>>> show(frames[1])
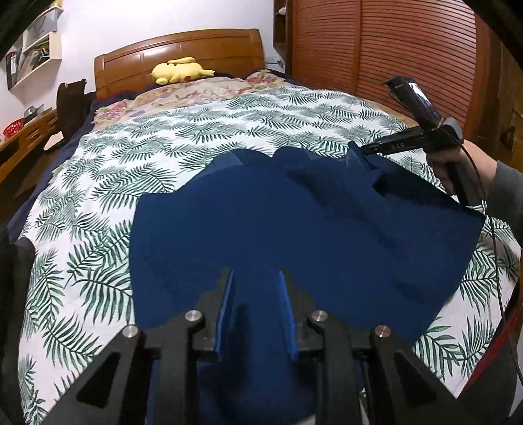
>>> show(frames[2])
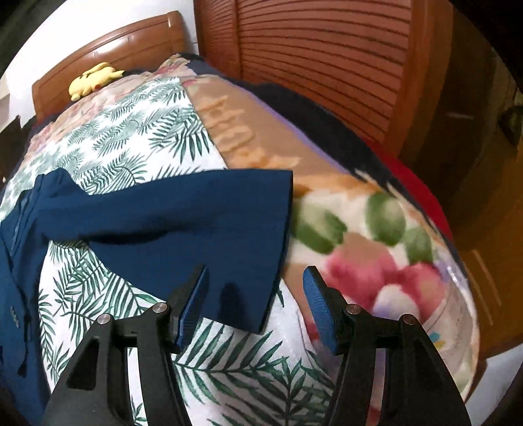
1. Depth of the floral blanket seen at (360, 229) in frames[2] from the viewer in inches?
6.6
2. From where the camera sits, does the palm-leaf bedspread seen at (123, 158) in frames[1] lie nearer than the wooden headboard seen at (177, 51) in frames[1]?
yep
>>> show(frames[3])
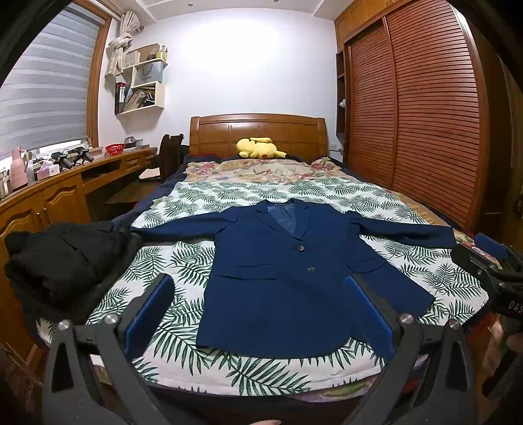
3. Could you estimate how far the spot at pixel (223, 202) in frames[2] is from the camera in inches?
7.2
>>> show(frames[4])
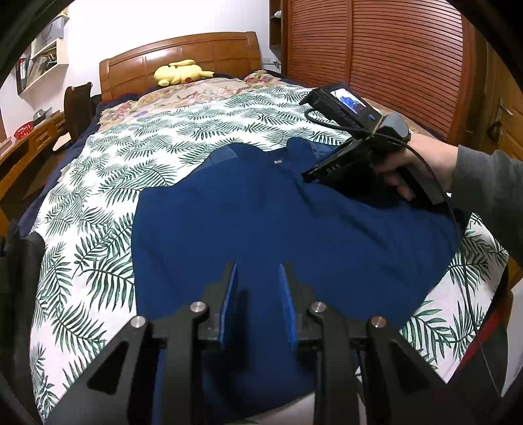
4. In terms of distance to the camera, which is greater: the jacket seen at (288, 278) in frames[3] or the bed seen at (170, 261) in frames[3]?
bed
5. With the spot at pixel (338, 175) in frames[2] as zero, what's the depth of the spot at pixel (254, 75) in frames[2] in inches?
15.6
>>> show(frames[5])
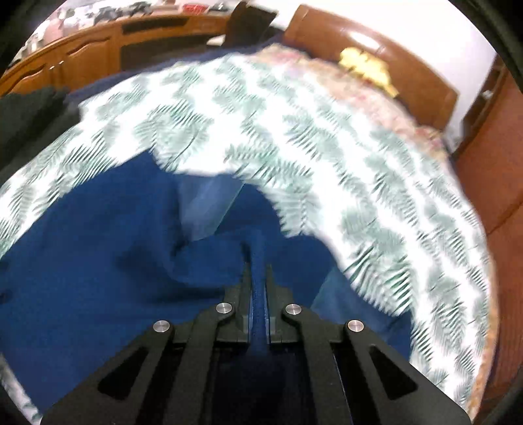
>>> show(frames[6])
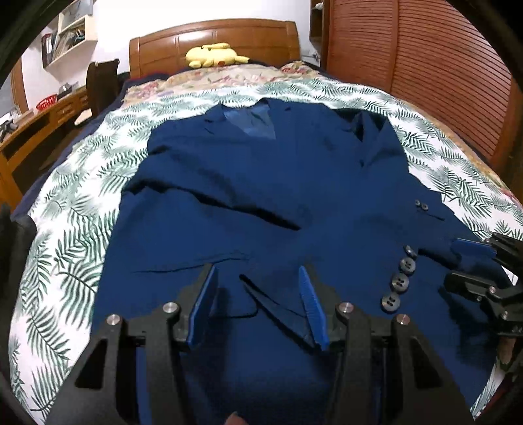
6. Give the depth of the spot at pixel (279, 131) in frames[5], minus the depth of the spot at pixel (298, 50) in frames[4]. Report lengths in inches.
-30.6
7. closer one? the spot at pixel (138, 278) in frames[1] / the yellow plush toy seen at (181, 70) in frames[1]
spot at pixel (138, 278) in frames[1]
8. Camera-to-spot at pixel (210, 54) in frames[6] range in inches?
43.1
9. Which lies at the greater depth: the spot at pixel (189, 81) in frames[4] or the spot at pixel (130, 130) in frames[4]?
spot at pixel (189, 81) in frames[4]
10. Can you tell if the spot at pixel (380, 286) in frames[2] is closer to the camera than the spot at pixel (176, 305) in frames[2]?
nope
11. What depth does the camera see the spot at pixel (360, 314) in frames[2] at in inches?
2.8
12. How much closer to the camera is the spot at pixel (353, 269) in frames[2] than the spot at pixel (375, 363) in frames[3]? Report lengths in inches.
2.2
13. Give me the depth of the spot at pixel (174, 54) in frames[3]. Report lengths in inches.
62.9
